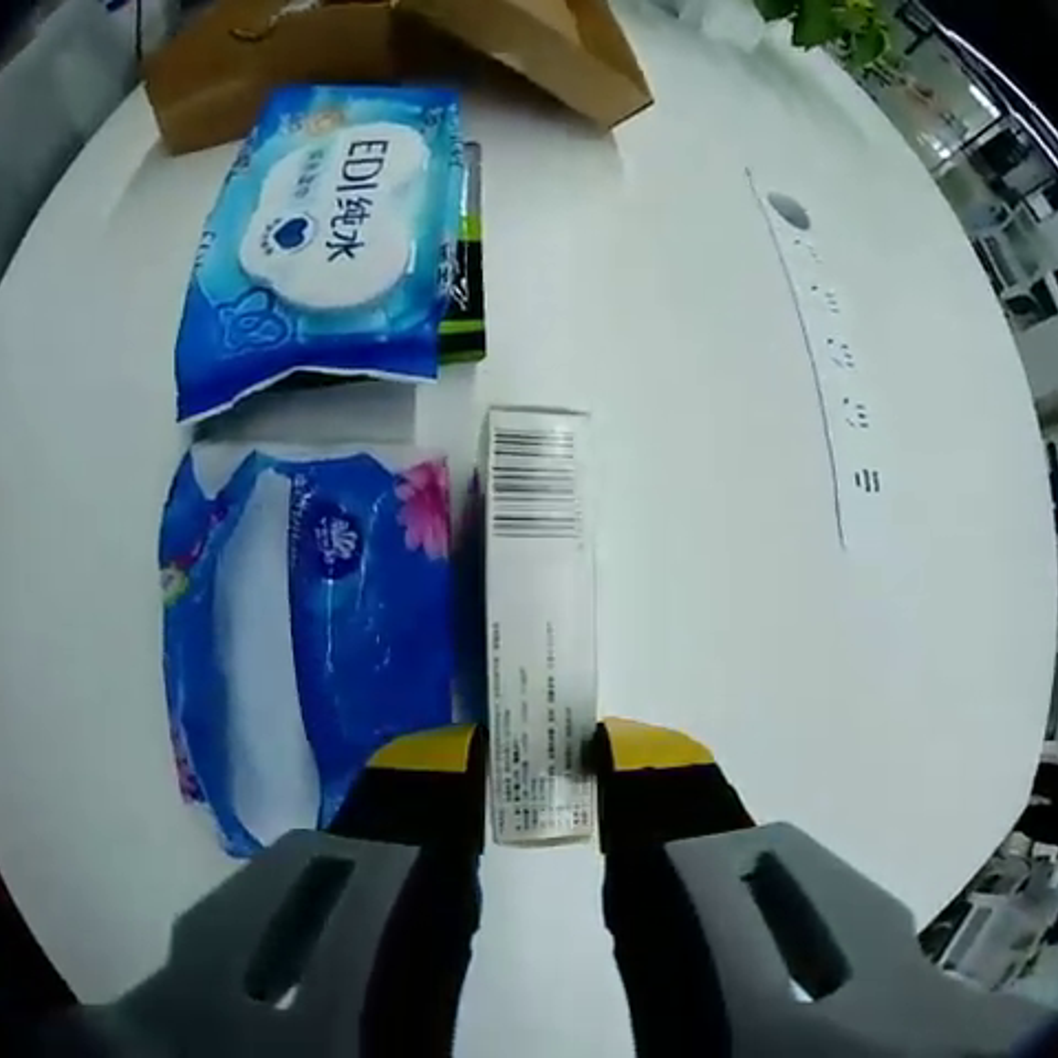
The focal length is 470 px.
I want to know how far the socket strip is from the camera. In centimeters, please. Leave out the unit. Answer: 23.4
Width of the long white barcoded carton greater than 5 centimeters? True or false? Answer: false
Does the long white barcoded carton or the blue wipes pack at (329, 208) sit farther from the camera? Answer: blue wipes pack
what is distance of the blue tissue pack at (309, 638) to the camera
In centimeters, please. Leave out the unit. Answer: 10.1
